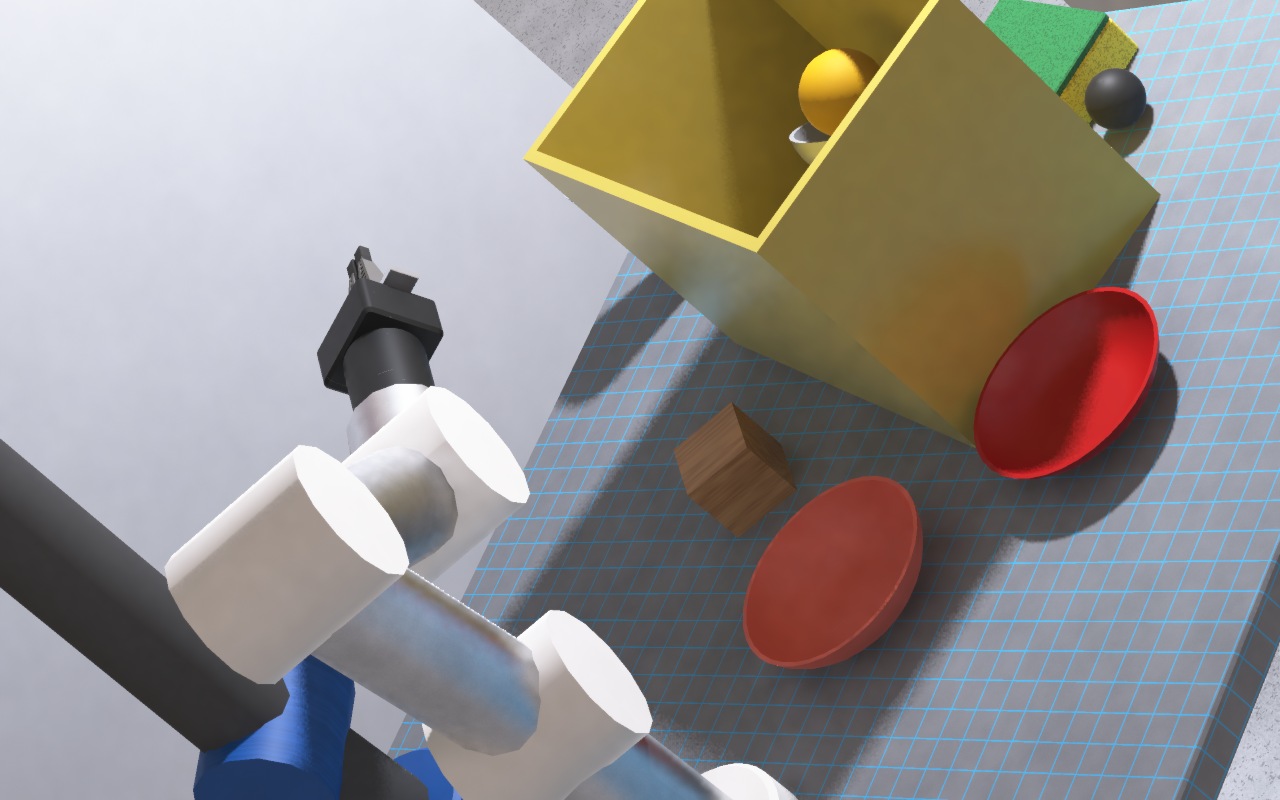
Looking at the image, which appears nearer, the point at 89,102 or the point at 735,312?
the point at 735,312

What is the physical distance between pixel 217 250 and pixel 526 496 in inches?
22.04

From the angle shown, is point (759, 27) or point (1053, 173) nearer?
point (1053, 173)

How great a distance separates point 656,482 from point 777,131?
25.1cm

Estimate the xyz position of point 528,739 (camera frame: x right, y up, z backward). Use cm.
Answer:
(-6.5, -19.7, -264.0)

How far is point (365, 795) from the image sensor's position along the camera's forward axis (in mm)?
2944

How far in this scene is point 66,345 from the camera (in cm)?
318.3

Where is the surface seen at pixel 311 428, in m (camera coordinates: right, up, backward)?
(-0.239, -0.021, -3.318)

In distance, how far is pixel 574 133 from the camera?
299.9cm

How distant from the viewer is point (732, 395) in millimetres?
3078

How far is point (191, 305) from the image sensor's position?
3253mm

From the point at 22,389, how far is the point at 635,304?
43.4cm

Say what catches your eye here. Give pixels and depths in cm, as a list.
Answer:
- bowl (1068,384): 282.8 cm

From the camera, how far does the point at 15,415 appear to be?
315.4cm

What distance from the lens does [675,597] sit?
2989 mm

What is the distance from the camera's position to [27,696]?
3152 millimetres

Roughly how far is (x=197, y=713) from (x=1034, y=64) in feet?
2.26
